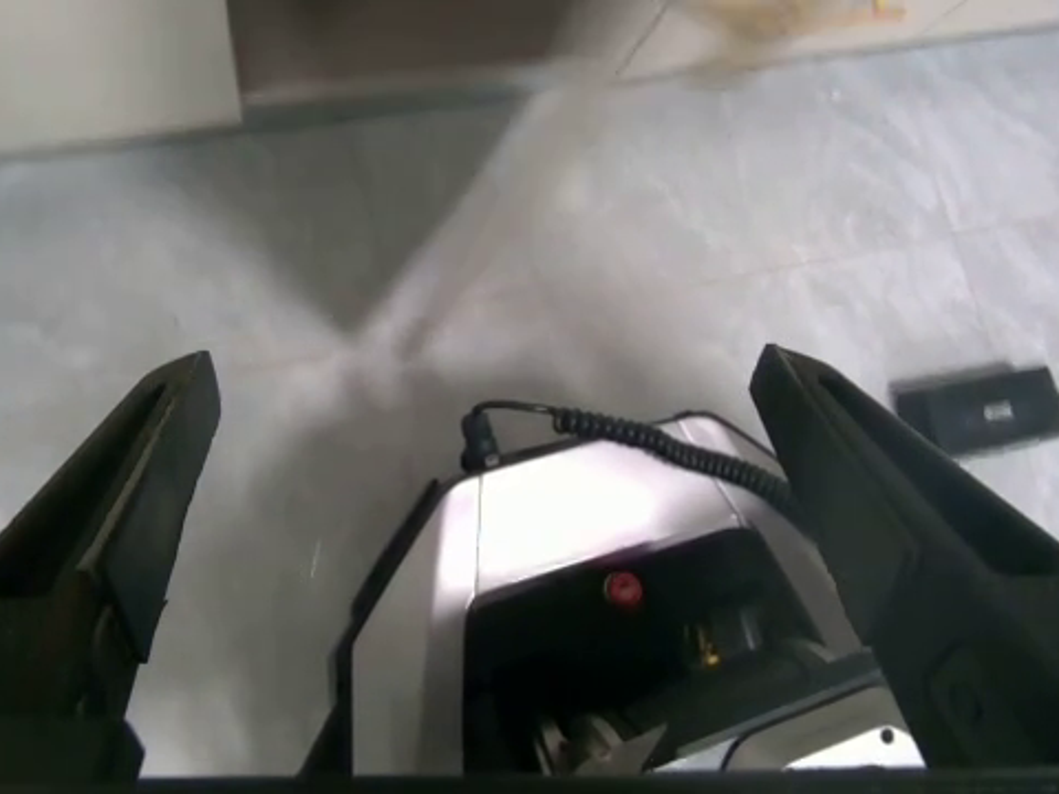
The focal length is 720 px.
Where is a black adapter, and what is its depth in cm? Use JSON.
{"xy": [980, 406], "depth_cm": 88.2}
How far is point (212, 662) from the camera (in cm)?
72.4
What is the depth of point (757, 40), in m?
0.82
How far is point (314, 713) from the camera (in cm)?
74.1
